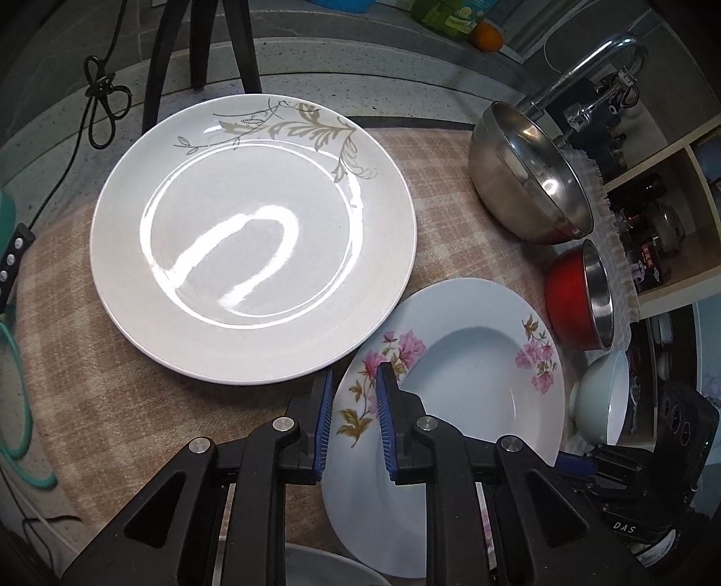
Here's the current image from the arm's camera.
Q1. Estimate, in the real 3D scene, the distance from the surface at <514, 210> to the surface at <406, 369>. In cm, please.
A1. Approx. 15.2 cm

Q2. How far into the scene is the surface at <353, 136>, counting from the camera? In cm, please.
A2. Approx. 16.2 cm

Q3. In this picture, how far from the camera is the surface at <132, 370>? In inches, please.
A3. Approx. 4.1 in

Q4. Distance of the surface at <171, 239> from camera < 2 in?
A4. No

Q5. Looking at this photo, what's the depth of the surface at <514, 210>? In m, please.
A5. Approx. 0.183 m

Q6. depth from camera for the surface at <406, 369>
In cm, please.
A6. Approx. 13.7 cm

